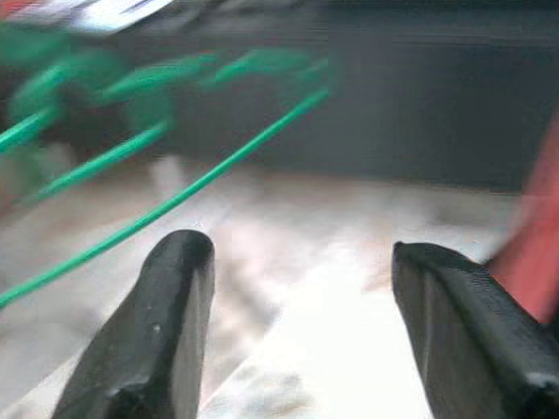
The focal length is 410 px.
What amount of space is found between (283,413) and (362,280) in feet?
1.16

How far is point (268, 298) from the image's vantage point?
38.20 inches

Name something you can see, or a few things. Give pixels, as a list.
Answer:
- green hanger [142, 139]

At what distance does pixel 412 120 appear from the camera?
829mm

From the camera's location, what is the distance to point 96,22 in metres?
0.86

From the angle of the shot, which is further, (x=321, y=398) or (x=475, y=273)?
(x=321, y=398)

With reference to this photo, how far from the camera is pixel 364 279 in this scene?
0.99 metres

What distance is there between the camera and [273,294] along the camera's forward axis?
97.6 cm

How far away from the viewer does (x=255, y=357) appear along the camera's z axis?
87.5 centimetres

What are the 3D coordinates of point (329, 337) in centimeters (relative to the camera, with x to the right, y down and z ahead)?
(10.9, 28.0, 89.5)

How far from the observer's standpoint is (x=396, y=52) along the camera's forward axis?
2.565 ft

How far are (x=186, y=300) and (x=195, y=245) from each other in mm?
20

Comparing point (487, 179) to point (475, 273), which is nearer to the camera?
point (475, 273)

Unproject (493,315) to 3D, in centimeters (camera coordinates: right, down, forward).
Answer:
(3.4, 1.7, 6.6)

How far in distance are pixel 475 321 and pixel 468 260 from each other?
0.02 metres

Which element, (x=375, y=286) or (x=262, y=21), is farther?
(x=375, y=286)

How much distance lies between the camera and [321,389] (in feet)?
2.70

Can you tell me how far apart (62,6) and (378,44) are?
2.183ft
